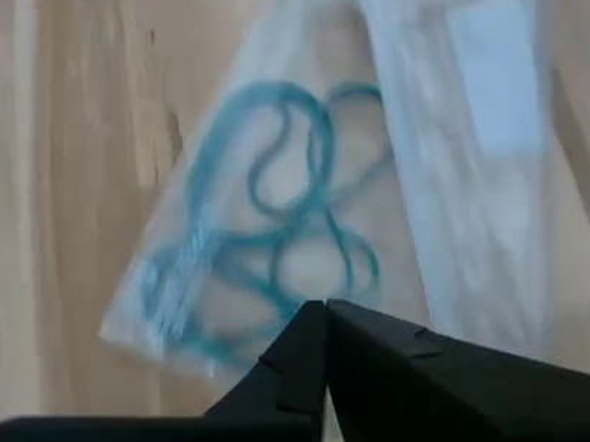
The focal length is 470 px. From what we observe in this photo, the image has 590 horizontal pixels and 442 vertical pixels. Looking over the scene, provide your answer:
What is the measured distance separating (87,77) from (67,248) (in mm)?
64

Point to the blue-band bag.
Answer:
(276, 222)

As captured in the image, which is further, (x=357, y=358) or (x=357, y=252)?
(x=357, y=252)

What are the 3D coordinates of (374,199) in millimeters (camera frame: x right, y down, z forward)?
(24, -7, 145)

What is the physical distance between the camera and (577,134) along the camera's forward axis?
145 millimetres

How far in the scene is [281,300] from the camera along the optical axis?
0.139 m

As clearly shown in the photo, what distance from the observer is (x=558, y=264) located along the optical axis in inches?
5.28

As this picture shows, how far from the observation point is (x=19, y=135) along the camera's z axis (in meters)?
0.165

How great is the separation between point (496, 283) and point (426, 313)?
22mm

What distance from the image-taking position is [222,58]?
16.6cm

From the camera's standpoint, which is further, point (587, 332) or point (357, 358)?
point (587, 332)

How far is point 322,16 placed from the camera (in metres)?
0.166

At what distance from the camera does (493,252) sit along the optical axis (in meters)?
0.137

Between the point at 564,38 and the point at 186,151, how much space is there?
0.128 metres

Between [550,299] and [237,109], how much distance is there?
0.112 meters

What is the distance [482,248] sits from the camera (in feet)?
0.451

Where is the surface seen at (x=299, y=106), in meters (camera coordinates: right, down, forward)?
(0.001, -0.038, 0.157)

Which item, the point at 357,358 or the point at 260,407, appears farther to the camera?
the point at 357,358
